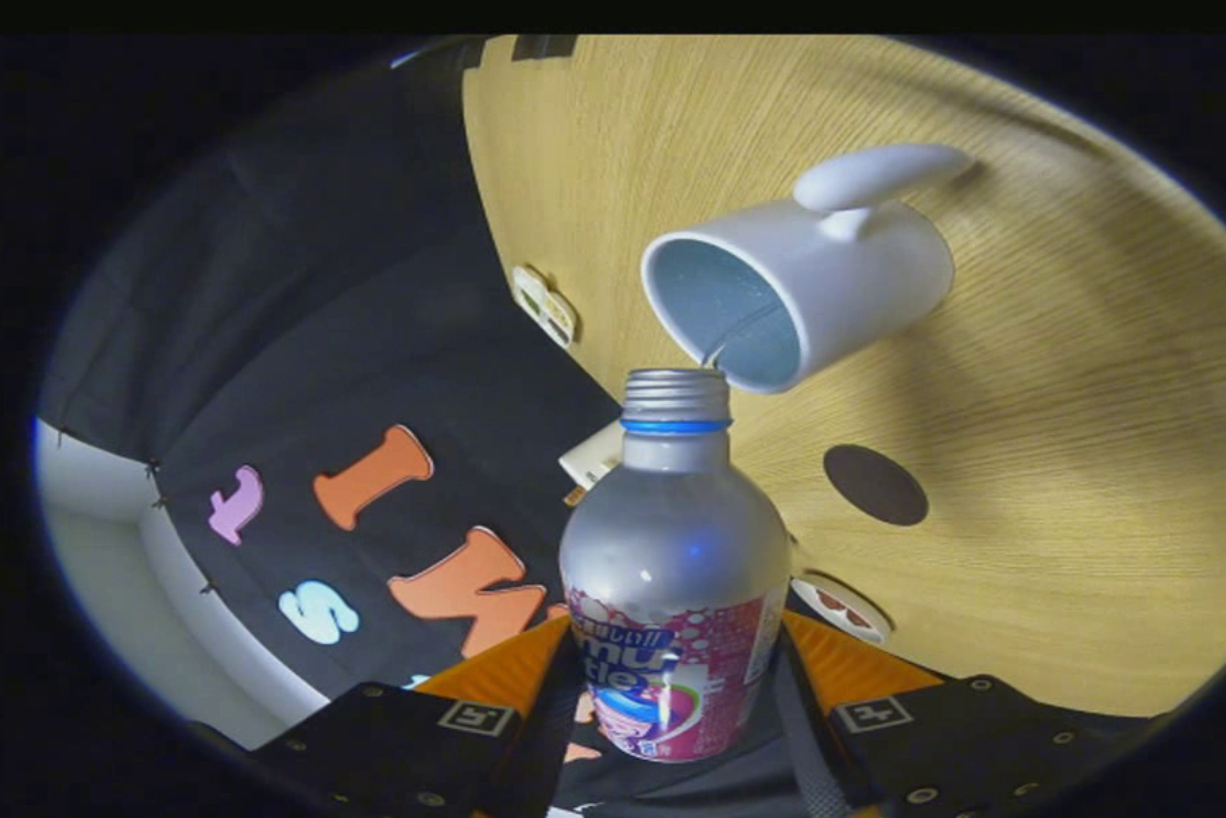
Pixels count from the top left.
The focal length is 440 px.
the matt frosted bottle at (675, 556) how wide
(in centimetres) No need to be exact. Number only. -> 6
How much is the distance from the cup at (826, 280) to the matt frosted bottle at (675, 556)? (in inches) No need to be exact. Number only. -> 4
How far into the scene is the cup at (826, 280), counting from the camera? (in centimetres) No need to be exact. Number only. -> 11
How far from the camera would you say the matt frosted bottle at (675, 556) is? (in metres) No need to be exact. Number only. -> 0.09
